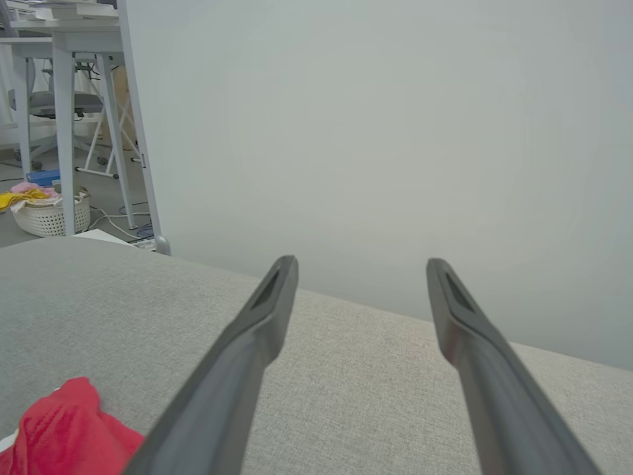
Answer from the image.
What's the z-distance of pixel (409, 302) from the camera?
About 65.4cm from the camera.
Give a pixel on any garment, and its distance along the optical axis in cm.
(70, 429), 23.2cm
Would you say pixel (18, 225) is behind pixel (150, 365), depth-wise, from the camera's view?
yes
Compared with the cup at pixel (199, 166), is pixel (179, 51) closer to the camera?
I can't see the cup here.
